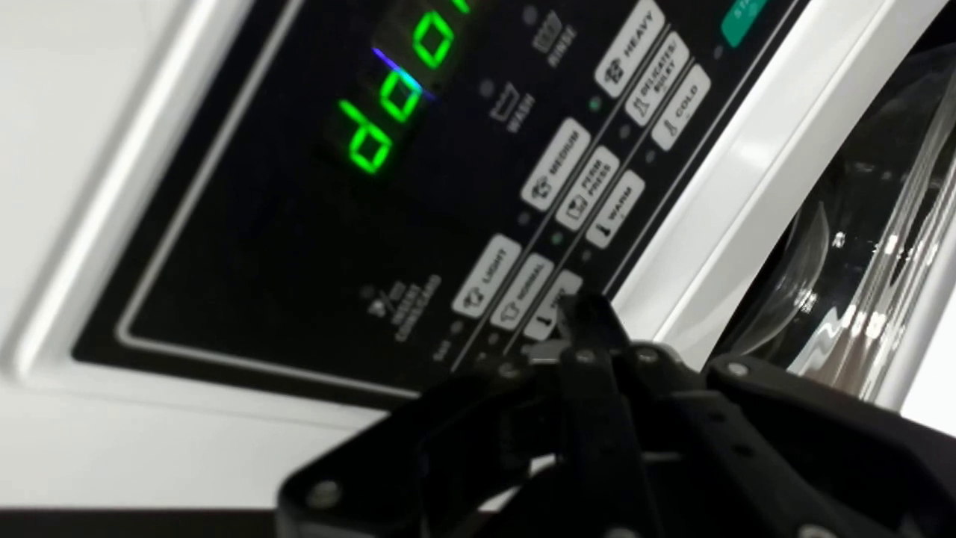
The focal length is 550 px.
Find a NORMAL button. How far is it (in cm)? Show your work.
Pixel: (523, 291)
Edge pixels: (500, 327), (544, 257)
Span in the image = √((544 - 500)² + (327 - 257)²) = 83 px
Physical span ≈ 2.4 cm
Distance = focal length × physical span / span in the image = 550 × 2.4 / 83 = 15.9 cm
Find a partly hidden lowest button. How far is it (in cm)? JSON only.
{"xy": [549, 317], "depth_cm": 17.0}
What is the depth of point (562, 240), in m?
0.16
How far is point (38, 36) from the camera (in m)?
0.08
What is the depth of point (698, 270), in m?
0.21
